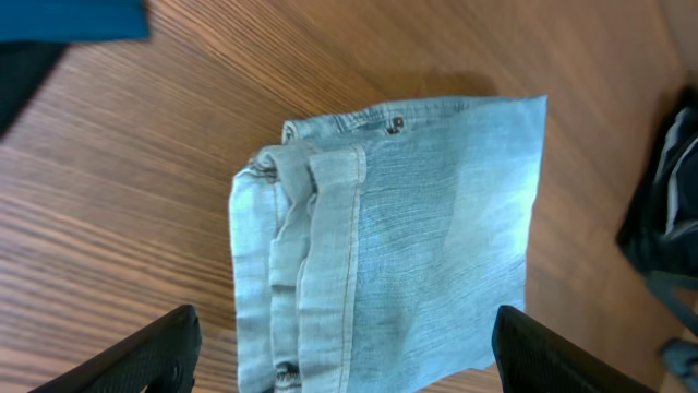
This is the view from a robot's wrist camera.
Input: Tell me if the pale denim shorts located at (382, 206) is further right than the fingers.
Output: yes
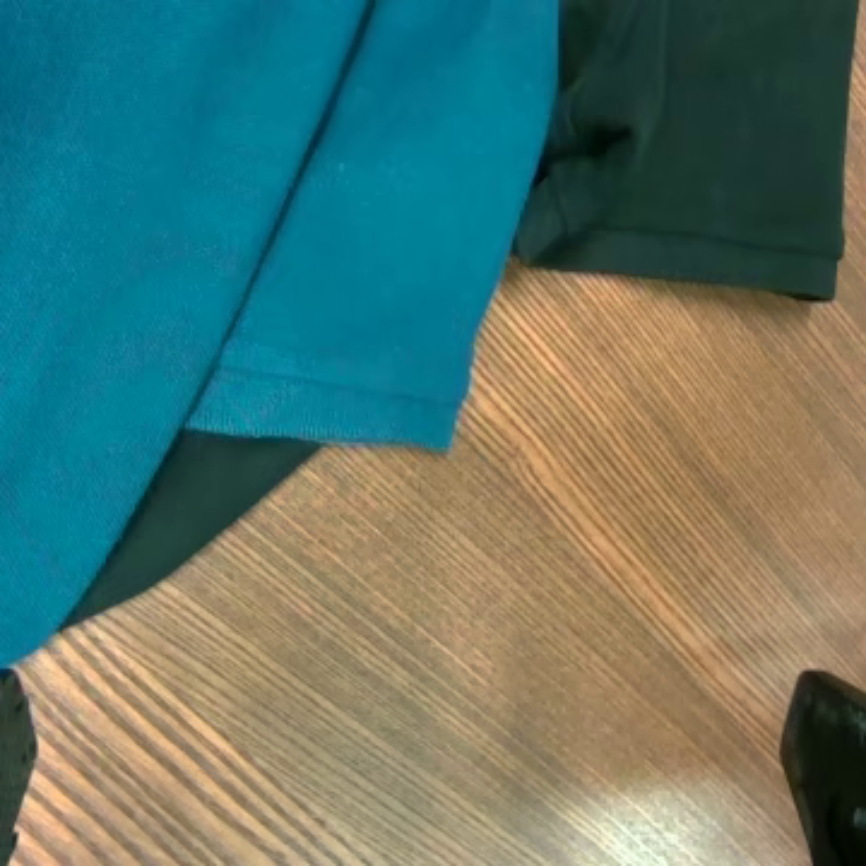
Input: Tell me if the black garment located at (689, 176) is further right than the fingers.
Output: yes
